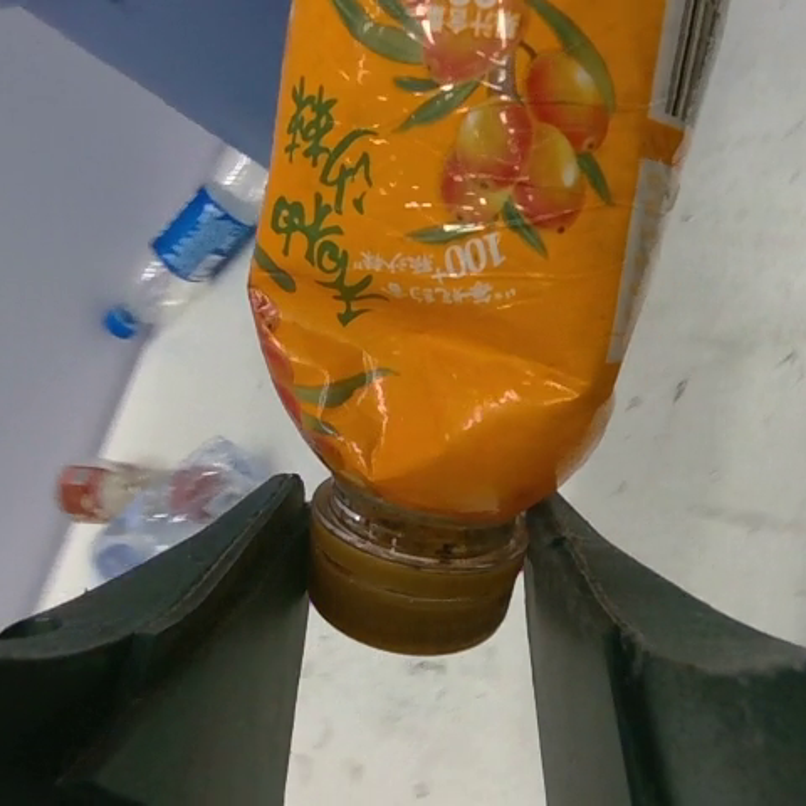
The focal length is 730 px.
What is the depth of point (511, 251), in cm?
9.4
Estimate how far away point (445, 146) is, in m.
0.093
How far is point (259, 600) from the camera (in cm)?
10.1
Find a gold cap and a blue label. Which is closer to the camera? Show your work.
Gold cap: at (410, 571), depth ≈ 11.6 cm
Blue label: at (204, 235), depth ≈ 62.7 cm
Comparison: 11.6 < 62.7
Answer: gold cap
